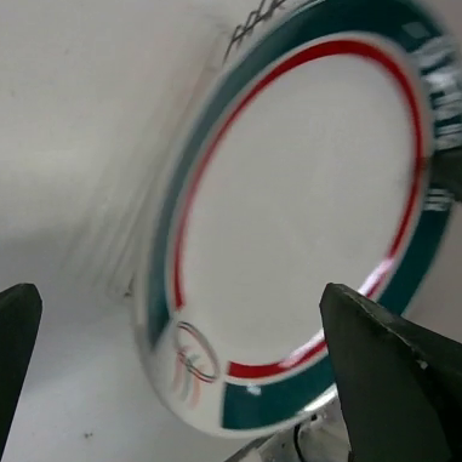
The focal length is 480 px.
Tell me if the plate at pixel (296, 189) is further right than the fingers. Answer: Yes.
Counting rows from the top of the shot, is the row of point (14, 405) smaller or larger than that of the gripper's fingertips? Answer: Larger.
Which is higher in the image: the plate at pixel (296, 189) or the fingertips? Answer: The plate at pixel (296, 189).
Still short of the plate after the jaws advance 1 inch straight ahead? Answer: Yes.
